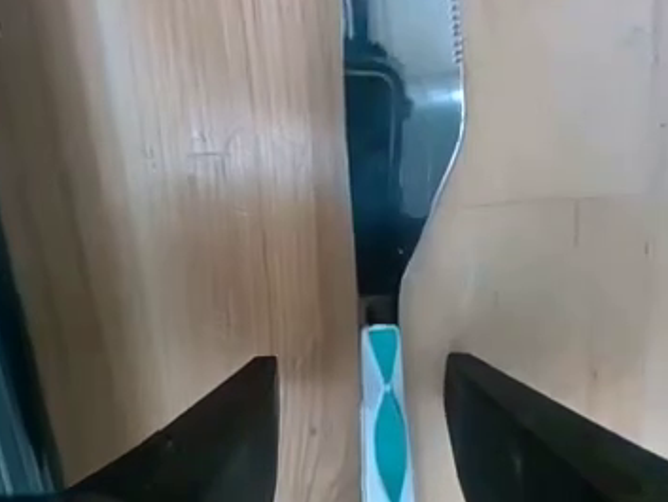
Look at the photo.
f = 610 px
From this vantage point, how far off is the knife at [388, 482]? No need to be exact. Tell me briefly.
From where the picture was taken, the knife at [388, 482] is about 0.12 metres away.
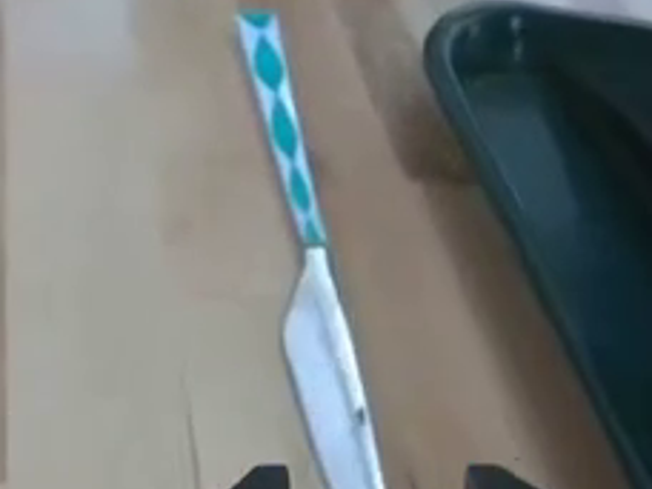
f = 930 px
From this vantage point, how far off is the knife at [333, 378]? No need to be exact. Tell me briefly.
From where the picture was taken, the knife at [333, 378] is about 0.24 metres away.
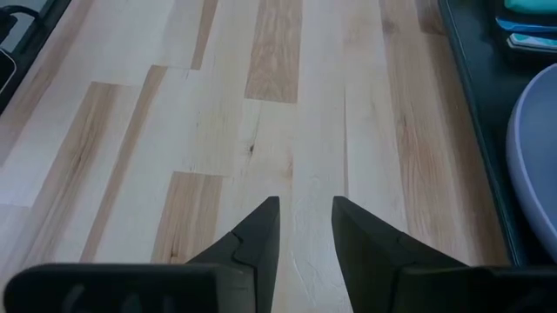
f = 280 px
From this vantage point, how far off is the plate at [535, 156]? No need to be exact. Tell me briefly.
From where the picture was taken, the plate at [535, 156] is about 0.23 metres away.
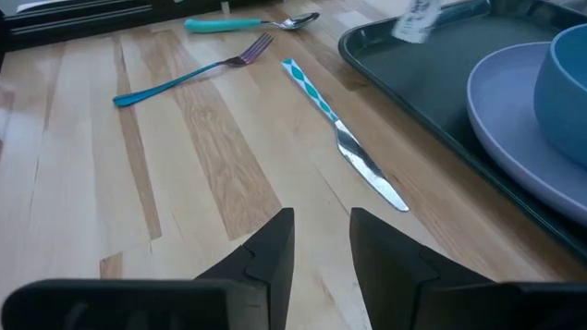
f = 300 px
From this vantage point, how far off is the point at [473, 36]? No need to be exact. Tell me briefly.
From where the picture was taken, the point at [473, 36] is about 0.41 metres away.
